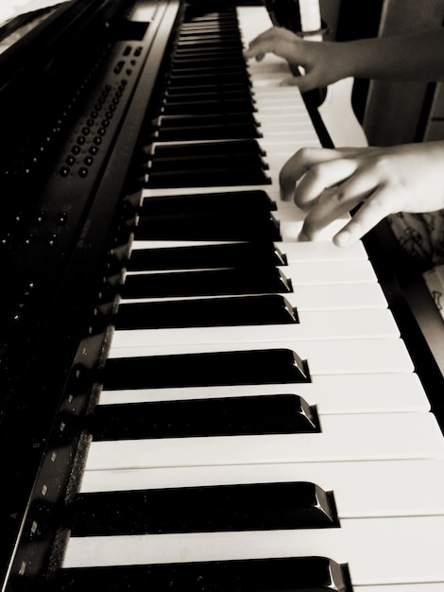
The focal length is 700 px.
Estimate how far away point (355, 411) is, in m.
0.285
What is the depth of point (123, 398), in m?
0.293
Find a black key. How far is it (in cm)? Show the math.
Location: (213, 577)
Opposite edges: (54, 583), (349, 574)
Size in the image = √((349 - 54)² + (583 - 574)²) = 295 px
True size ≈ 10.3 cm
Distance from the camera = focal length × true size / size in the image = 700 × 10.3 / 295 = 24.4 cm
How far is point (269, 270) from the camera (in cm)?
34.3
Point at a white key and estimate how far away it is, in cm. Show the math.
Location: (312, 392)
Opposite edges: (102, 392), (425, 395)
Size in the image = √((425 - 102)² + (395 - 392)²) = 323 px
True size ≈ 13.4 cm
Distance from the camera = focal length × true size / size in the image = 700 × 13.4 / 323 = 29.0 cm
